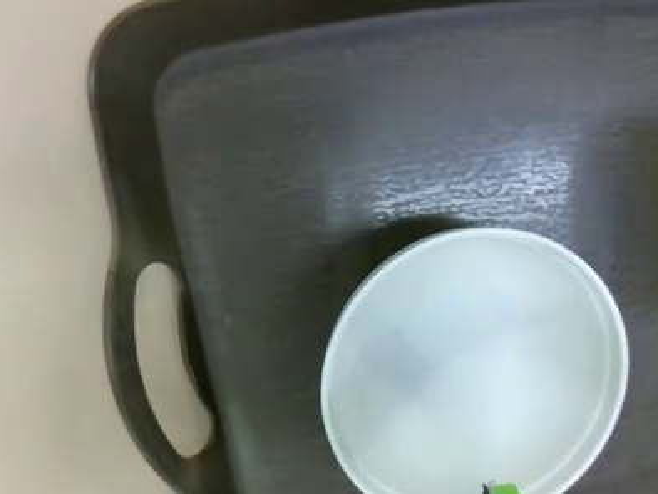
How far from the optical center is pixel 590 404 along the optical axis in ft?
0.794

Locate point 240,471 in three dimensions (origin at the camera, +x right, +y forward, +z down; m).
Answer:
(-0.040, 0.262, 0.102)

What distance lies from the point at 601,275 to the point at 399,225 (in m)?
0.107

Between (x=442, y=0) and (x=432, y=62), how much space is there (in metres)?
0.028

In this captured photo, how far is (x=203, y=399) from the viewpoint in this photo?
256 millimetres

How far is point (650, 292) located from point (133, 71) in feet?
0.874

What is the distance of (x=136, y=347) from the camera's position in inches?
9.78

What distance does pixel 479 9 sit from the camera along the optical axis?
250 millimetres

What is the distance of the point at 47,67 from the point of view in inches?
9.01

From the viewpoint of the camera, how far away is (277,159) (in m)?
0.247

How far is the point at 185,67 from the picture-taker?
9.31 inches

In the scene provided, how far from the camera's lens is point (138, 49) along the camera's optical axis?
0.232 meters

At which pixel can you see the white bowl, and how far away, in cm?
(472, 372), 25.5 cm

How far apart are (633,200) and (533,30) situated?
9.5 cm

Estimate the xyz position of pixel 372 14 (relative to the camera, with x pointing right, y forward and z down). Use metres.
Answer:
(0.019, 0.243, -0.098)
